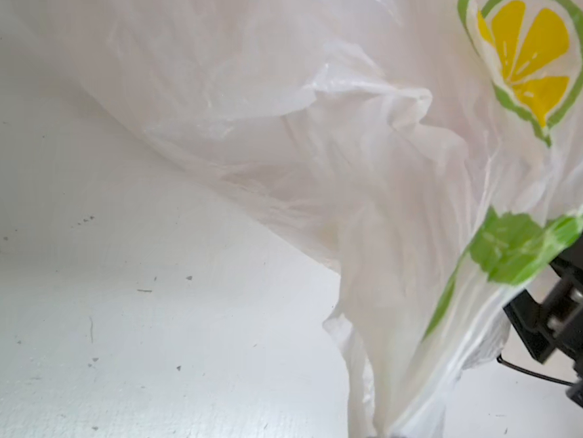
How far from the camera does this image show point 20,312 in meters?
0.222

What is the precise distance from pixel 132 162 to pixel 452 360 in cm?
19.9

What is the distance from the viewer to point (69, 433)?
0.747 feet

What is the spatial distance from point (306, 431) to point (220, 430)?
0.056m

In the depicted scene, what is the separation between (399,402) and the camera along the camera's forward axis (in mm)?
88

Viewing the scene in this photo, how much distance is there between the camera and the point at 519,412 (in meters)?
0.393

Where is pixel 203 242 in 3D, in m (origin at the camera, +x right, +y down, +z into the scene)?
(-0.045, 0.012, 0.261)

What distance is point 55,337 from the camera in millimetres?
228

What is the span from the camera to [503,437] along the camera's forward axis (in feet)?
1.242

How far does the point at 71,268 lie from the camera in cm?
23.2

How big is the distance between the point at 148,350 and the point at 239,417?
0.064 meters

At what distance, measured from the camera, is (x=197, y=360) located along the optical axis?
0.838 ft

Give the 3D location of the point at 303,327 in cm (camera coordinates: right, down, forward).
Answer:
(1.1, 6.5, 28.7)

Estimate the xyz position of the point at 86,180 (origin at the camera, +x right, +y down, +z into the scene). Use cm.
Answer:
(-9.3, -1.7, 23.6)

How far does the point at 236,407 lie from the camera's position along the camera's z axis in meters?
0.264
